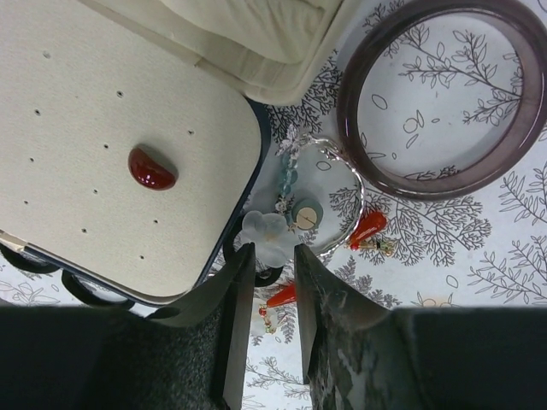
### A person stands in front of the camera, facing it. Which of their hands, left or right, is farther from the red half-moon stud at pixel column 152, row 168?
left

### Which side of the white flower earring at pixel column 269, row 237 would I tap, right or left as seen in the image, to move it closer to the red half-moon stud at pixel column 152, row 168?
right

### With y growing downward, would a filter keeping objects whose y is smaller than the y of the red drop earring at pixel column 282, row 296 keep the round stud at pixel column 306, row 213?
yes

